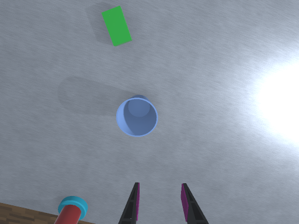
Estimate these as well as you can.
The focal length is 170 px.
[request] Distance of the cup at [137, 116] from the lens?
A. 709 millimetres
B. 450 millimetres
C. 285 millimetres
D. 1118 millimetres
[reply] B
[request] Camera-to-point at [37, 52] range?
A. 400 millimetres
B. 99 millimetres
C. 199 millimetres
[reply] A
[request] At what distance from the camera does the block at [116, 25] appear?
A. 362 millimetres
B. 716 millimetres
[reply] A
